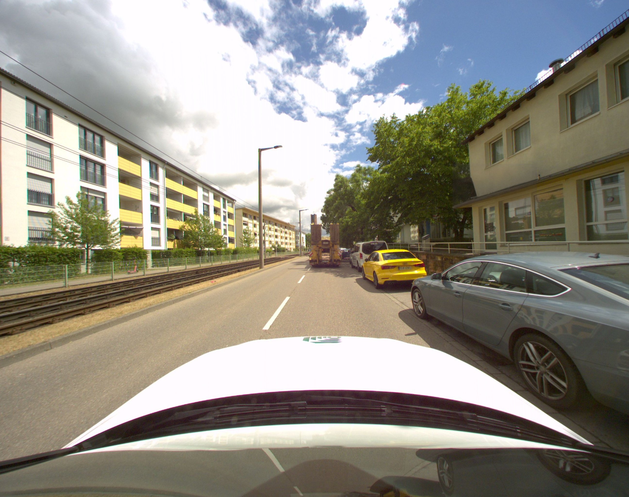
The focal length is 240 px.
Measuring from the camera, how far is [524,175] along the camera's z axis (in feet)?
28.6

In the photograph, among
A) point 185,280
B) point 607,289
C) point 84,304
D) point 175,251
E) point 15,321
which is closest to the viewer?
point 607,289

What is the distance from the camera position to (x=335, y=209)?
78.3 ft

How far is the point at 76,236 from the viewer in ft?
58.7

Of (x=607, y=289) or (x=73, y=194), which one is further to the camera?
(x=73, y=194)

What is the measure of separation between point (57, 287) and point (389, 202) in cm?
2127

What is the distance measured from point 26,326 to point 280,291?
6159 mm

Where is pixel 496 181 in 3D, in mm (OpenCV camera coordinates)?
(7538, -2732, 9988)

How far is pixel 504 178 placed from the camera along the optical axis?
954 cm

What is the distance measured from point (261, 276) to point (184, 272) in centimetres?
935

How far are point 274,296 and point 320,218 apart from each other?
48075 millimetres

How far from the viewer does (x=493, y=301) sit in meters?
2.87

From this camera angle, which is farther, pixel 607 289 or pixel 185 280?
pixel 185 280

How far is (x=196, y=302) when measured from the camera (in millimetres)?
6971

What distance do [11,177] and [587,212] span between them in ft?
101

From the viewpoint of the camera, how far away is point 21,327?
17.3 feet

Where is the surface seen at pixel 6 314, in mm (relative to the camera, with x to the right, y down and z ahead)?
(-9402, 1996, 7088)

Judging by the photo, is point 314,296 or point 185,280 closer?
point 314,296

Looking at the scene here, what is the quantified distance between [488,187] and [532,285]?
32.6 ft

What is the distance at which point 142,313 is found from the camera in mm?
5593

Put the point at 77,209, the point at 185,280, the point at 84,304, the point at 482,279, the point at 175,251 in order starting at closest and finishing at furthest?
1. the point at 482,279
2. the point at 84,304
3. the point at 185,280
4. the point at 77,209
5. the point at 175,251

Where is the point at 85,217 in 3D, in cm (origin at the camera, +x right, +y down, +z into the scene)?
(-1756, -223, 1770)

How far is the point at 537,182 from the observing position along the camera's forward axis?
320 inches
